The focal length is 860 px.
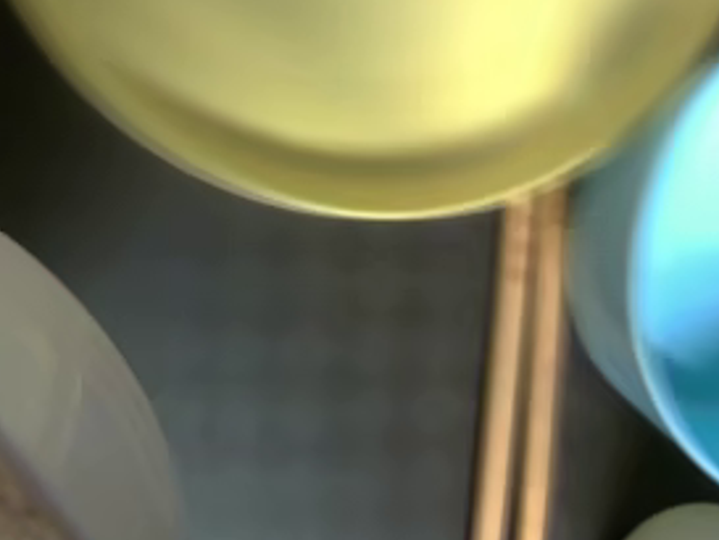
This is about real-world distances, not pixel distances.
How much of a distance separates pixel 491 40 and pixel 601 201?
0.048 m

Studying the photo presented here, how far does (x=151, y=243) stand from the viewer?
0.207 m

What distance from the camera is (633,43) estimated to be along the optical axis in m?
0.225

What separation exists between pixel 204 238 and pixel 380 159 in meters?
0.047

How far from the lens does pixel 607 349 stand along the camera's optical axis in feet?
0.783

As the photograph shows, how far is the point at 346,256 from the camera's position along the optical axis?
0.225 metres

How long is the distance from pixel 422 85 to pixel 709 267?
0.322 feet

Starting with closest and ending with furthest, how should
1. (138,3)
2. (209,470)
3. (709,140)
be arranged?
(138,3) < (209,470) < (709,140)

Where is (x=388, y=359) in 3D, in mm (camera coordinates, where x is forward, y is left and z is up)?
(232, -6, -24)

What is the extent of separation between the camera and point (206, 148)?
19.0 cm

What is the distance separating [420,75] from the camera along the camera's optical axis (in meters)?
0.220

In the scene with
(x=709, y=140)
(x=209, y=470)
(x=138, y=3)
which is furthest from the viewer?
(x=709, y=140)

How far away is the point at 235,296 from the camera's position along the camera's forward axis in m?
0.216

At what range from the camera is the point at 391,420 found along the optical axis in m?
0.234

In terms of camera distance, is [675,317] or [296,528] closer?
[296,528]

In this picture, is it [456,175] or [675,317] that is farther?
[675,317]

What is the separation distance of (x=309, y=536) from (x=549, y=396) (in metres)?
0.076

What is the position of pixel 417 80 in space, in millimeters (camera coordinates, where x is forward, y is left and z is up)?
(220, -13, 47)

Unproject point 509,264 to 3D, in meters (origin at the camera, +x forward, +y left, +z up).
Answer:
(0.239, -0.038, 0.001)

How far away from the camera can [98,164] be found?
0.200 m

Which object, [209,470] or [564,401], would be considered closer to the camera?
[209,470]

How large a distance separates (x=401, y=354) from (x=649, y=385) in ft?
0.192

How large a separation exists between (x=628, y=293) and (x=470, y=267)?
0.138 ft
